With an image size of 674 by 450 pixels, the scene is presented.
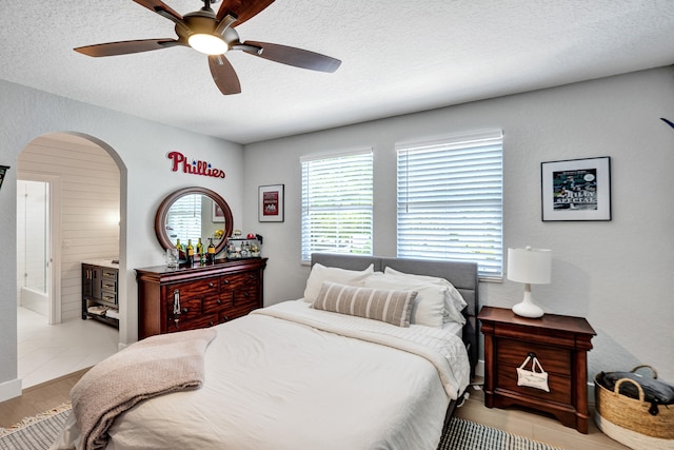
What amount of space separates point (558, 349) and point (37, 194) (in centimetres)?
697

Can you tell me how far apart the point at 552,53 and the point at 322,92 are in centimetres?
173

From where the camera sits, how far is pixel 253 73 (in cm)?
248

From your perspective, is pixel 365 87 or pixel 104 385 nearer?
pixel 104 385

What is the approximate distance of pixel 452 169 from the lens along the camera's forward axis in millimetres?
3152

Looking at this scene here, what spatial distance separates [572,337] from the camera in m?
2.23

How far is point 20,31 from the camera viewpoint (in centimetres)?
192

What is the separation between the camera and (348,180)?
3.79m

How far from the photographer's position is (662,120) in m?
2.29

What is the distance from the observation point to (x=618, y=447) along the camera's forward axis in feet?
6.76

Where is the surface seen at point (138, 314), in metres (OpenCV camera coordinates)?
(-2.14, 0.97, 3.45)

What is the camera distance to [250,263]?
13.9ft

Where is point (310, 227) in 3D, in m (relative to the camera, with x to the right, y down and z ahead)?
(-0.34, 0.03, 4.11)

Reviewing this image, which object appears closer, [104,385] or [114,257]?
[104,385]

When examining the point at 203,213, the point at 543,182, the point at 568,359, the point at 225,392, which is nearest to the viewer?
the point at 225,392

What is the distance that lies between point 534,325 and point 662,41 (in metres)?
2.03

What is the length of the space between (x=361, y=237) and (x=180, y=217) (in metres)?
2.23

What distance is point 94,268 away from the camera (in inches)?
182

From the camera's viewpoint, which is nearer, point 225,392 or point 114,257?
point 225,392

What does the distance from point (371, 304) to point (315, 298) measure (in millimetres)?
721

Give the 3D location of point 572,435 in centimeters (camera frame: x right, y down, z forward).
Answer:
(161, 144, 218)

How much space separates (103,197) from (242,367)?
15.5 feet

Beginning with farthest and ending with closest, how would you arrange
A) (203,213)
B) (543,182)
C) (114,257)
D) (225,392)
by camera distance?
(114,257)
(203,213)
(543,182)
(225,392)
